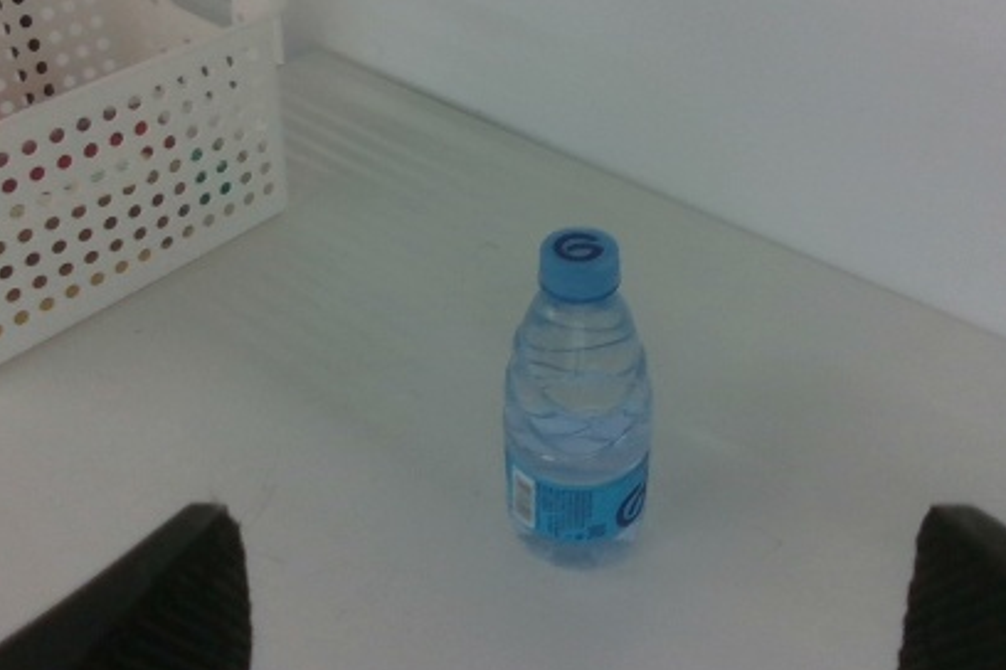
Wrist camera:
Does the bottle fit in 1.8 inches of space side to side?
no
the depth at the bottle? (Unit: inches) A rough figure will do.
18 inches
Estimate the distance between the camera and the white perforated dustbin. (Unit: inches) A rough figure will do.
22 inches
